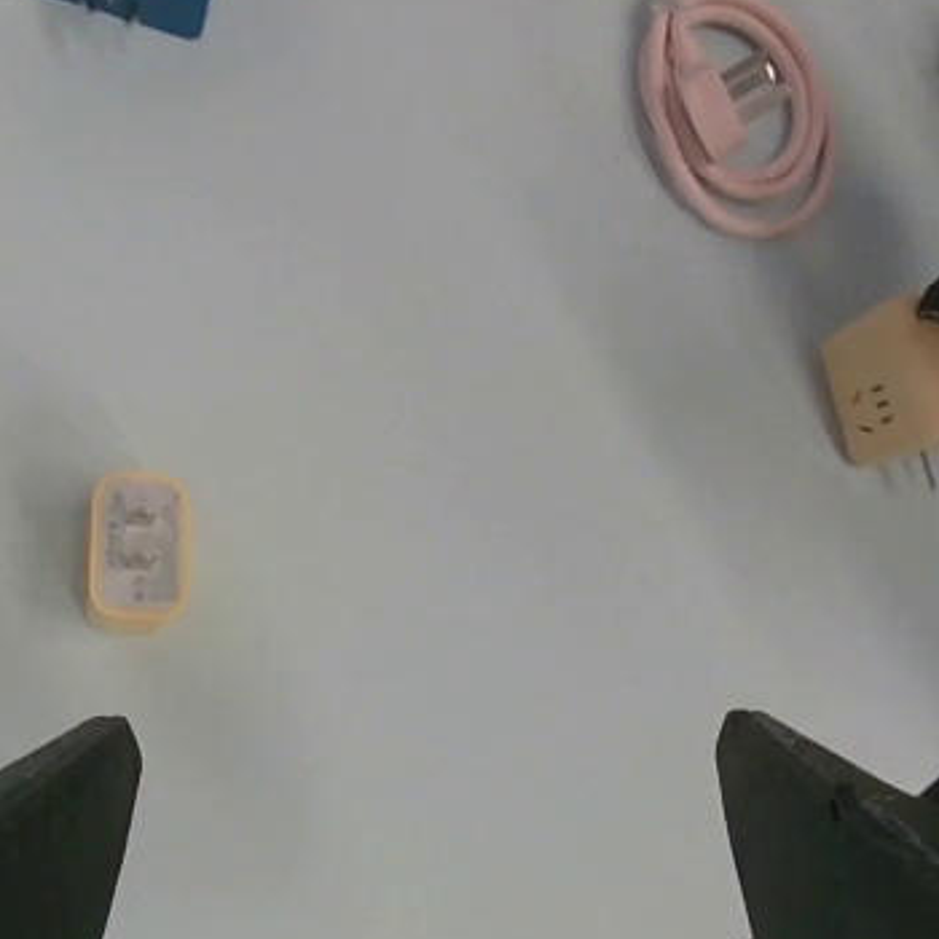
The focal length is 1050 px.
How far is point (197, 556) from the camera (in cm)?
34.2
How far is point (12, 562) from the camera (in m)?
0.322
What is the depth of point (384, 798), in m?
0.353
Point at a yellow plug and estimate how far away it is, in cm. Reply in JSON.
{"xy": [143, 532], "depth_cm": 30.0}
